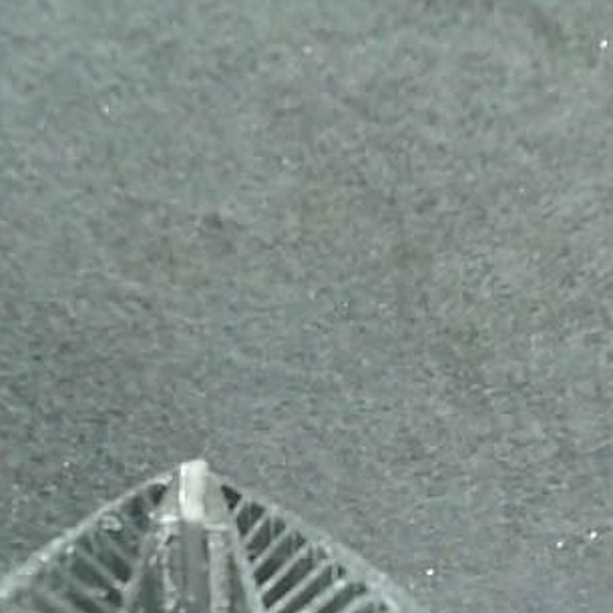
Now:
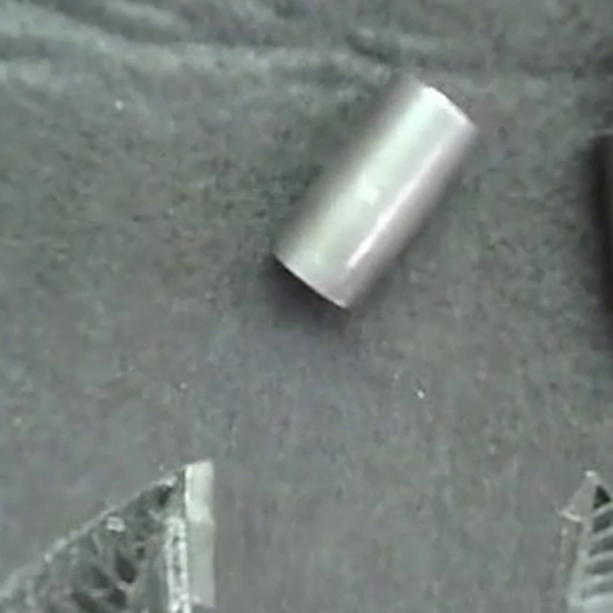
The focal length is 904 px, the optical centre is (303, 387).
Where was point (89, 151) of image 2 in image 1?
out of view
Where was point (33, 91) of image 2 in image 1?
out of view
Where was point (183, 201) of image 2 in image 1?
out of view
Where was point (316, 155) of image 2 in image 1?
out of view
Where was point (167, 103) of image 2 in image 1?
out of view
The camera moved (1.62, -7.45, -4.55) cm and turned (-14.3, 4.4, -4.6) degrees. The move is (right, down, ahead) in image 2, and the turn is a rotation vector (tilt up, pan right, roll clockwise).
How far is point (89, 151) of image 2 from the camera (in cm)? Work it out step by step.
Same point in image 1: out of view, so can't triangulate
Estimated depth ≈ 14.5 cm
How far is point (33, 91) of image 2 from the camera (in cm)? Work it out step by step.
Same point in image 1: out of view, so can't triangulate
Estimated depth ≈ 14.2 cm
